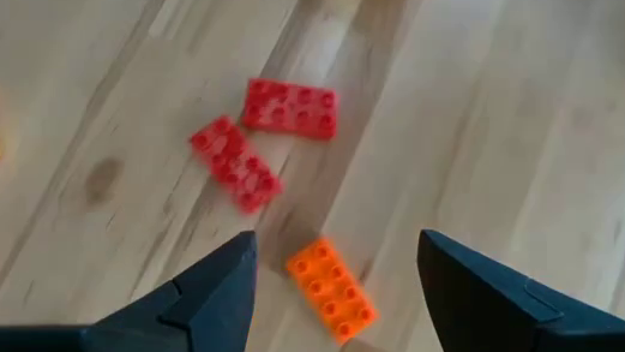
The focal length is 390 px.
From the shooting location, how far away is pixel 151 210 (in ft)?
0.86

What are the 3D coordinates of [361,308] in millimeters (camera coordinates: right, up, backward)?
(31, -85, -249)

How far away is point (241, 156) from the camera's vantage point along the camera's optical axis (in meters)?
0.26

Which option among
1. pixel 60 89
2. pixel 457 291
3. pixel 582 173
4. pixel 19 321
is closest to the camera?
pixel 457 291

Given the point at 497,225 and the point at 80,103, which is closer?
the point at 80,103

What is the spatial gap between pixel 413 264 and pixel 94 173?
0.23m

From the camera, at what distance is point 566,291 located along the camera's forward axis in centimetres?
29.0

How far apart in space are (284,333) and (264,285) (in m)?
0.04

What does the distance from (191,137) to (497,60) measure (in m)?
0.24

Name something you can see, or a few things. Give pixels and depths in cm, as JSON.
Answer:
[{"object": "orange block", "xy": [331, 287], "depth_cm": 25.1}]

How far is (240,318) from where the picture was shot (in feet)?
0.29

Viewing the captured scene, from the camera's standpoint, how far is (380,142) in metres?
0.29

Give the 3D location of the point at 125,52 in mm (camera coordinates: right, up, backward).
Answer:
(-134, 89, -275)

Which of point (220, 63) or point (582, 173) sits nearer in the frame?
point (220, 63)

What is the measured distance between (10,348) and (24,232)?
0.27 metres

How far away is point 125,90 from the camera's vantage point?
0.890ft

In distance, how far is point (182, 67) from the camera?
0.28 m

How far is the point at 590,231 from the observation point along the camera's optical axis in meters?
0.30
